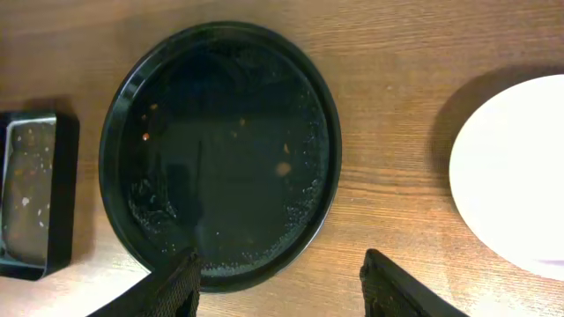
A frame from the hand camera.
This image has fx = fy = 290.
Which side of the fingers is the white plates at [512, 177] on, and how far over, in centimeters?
23.9 to the right
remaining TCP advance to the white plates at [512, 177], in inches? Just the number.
7.4
